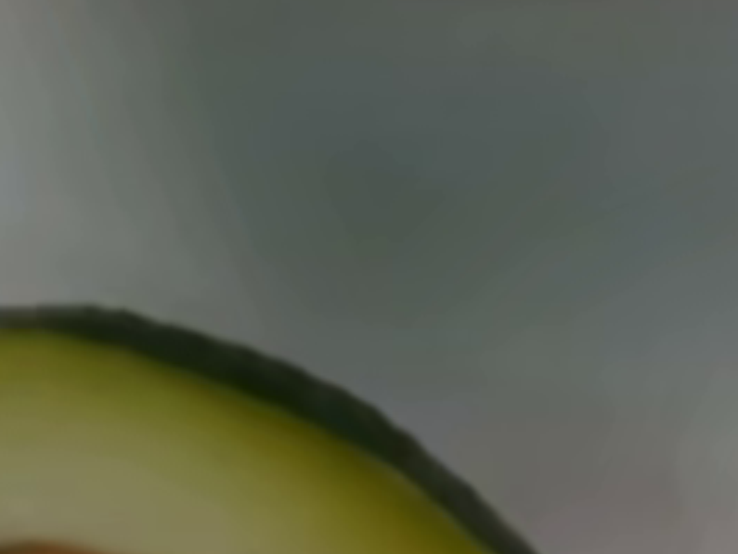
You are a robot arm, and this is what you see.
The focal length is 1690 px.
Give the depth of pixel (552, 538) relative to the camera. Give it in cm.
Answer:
15 centimetres
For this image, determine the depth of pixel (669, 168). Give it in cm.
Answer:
15 centimetres
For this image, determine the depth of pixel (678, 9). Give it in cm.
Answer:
14 centimetres
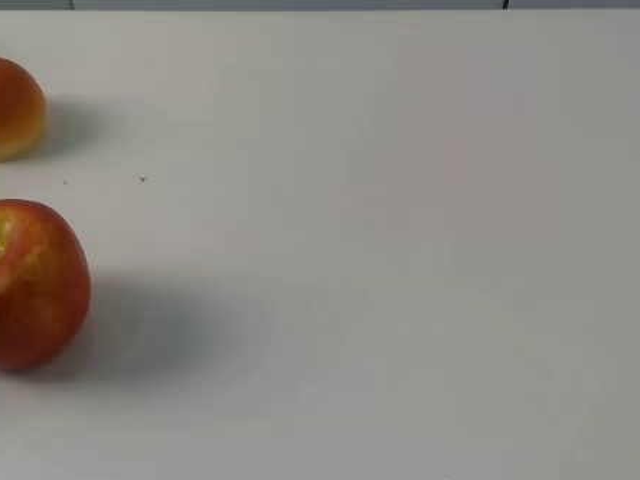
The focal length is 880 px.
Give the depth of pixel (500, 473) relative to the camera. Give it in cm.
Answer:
40 centimetres
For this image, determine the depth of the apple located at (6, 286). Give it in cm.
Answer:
40 centimetres
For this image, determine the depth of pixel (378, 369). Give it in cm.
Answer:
44 centimetres
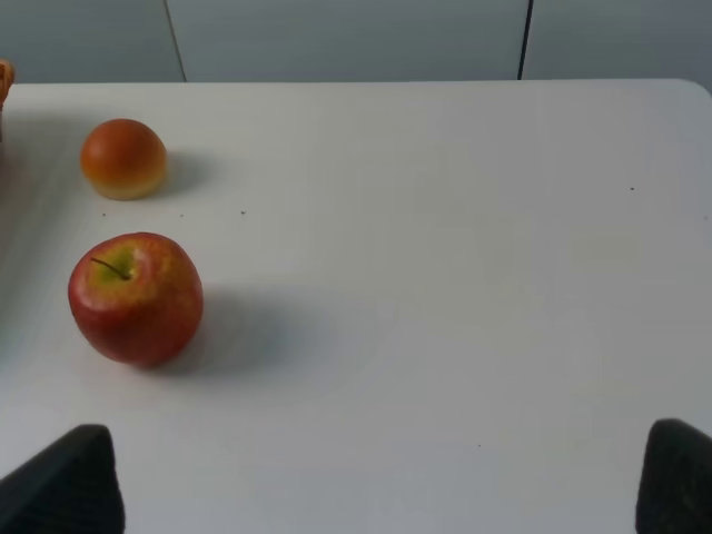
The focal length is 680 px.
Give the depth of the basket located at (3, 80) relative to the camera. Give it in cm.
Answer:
55 centimetres
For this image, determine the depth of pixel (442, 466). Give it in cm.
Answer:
39 centimetres
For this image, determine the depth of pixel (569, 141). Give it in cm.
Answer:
57 centimetres
